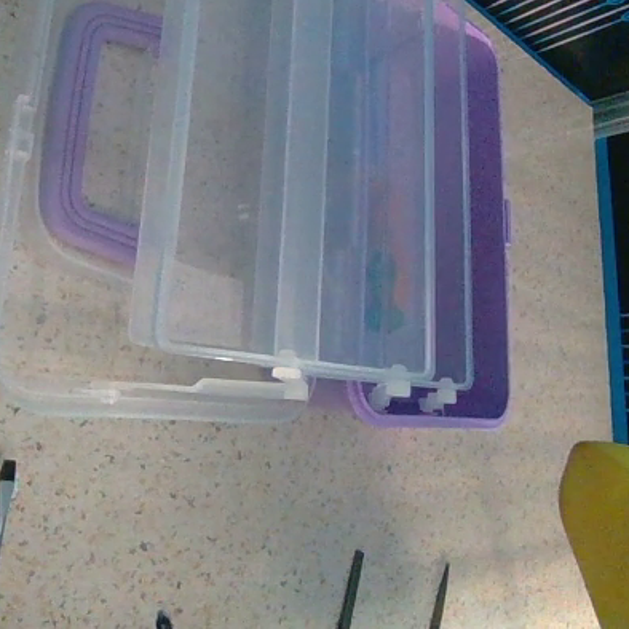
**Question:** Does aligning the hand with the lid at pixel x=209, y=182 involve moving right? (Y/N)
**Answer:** N.

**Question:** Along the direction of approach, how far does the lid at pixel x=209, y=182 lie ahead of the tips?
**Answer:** Close to 9.9 inches.

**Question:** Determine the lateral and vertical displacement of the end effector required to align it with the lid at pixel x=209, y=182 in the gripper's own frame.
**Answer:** Go 0.9 inches left and 2.0 inches down.

